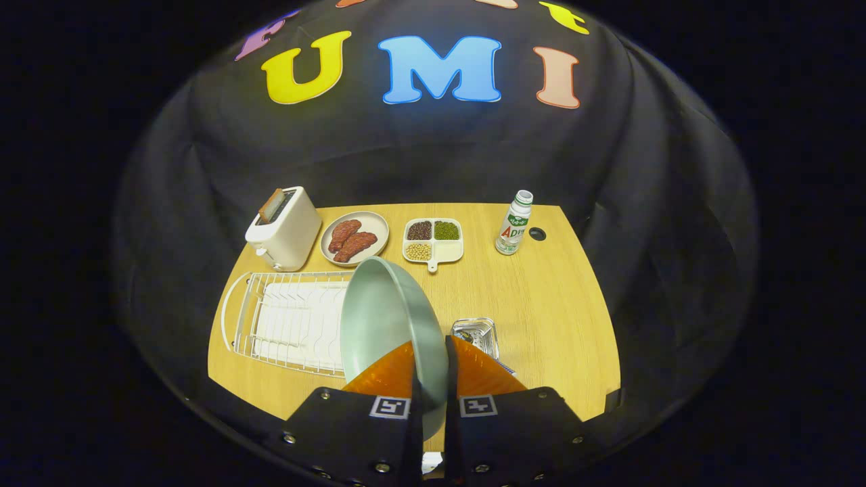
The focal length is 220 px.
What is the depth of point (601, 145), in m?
0.570
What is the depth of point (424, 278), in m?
0.524
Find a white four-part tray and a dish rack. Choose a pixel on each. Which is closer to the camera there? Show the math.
White four-part tray: at (446, 252), depth ≈ 56.0 cm
Dish rack: at (287, 323), depth ≈ 40.4 cm
Compare the depths: 40.4 < 56.0
Answer: dish rack
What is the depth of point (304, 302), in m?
0.446
